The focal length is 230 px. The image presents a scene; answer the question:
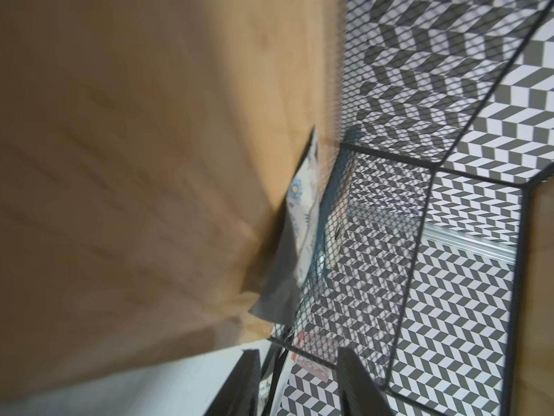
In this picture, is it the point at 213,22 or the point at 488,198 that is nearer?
the point at 213,22

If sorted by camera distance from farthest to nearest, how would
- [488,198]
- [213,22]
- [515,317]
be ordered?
[488,198] > [515,317] > [213,22]

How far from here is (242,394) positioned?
64mm

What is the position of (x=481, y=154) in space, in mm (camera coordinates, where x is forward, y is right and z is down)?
(376, 333, -82)

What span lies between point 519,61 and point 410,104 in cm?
11.0

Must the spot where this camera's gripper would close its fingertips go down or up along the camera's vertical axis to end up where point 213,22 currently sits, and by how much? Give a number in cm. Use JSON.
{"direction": "up", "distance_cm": 8.6}

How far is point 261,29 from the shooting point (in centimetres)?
5.5

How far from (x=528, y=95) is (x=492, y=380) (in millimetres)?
615

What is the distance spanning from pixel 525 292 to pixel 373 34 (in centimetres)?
28.0

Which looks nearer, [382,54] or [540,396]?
[540,396]

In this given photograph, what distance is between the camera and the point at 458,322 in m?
0.59

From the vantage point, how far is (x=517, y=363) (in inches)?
5.39

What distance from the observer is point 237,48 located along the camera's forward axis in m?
0.05

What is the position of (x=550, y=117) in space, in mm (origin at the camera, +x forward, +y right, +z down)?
(288, 343, -108)

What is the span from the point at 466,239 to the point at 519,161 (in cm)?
36.9

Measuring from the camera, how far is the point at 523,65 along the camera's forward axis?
26.1cm

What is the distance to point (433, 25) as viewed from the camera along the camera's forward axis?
0.24 meters

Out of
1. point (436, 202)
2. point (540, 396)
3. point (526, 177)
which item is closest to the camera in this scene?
point (540, 396)

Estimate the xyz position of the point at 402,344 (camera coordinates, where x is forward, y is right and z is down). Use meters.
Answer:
(0.586, 0.327, 0.331)

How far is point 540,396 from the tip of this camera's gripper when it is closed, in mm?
151

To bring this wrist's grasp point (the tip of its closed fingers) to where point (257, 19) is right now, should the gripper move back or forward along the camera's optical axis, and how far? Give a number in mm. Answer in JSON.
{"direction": "back", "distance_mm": 40}

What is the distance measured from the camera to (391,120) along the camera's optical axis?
11.35 inches

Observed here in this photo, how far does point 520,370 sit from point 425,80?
0.28 metres

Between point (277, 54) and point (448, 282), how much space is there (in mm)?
786

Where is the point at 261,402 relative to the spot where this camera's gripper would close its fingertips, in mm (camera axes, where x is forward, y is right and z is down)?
(150, -19, 143)

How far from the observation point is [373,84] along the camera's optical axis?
318mm

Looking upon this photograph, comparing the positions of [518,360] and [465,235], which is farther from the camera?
[465,235]
